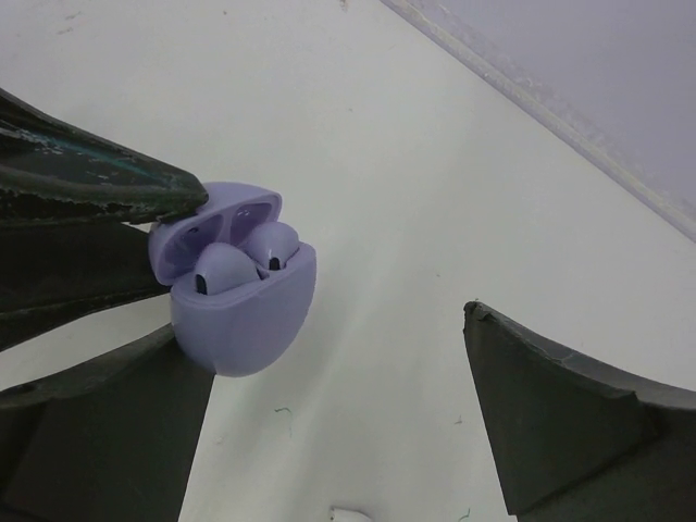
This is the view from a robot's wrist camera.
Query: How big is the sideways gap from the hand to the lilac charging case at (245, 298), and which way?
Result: left: 24 millimeters
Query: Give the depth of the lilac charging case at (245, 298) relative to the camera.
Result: about 106 millimeters
